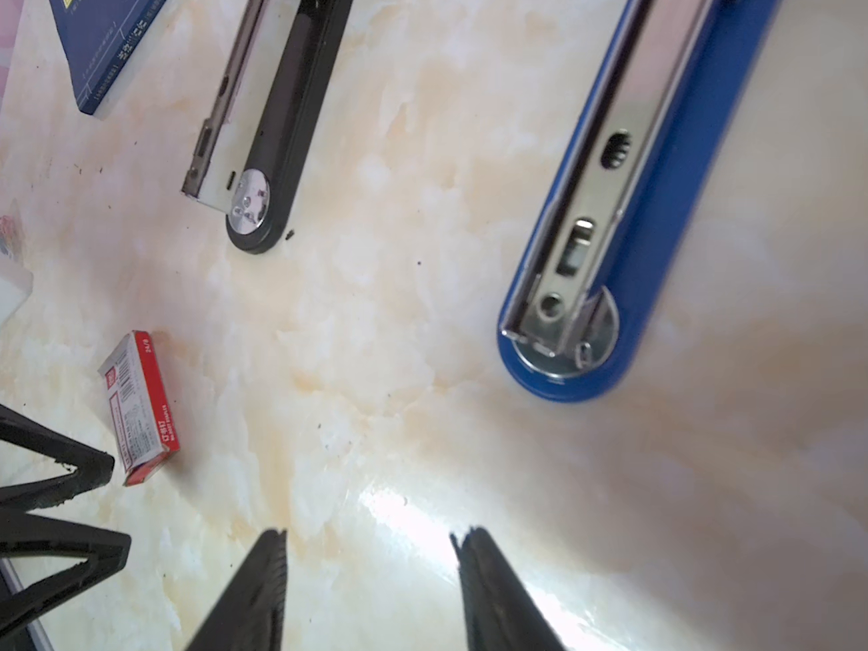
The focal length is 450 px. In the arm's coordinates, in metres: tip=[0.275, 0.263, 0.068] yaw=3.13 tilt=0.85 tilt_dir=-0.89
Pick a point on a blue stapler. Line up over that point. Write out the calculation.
Blue stapler: at (634, 175)
Where the gripper would land: (476, 491)
Error right in the picture ≈ 0.052 m
Error up in the picture ≈ 0.078 m
Picture right, in the arm's axes = (cos(yaw), sin(yaw)) = (cos(3.13), sin(3.13)) = (-1.000, 0.012)
Picture up, in the arm's axes = (-sin(yaw), cos(yaw)) = (-0.012, -1.000)
Move = error right × picture right + error up × picture up = 0.052 × (-1.000, 0.012) + 0.078 × (-0.012, -1.000) = (-0.053, -0.077) m
Goal = tip + move = (0.275, 0.263) + (-0.053, -0.077) = (0.222, 0.186) m
Distance to move = √((-0.053)² + (-0.077)²) = 0.093 m
Lined up before moving (within 0.02 m)? 0.093 ≥ 0.02, so no
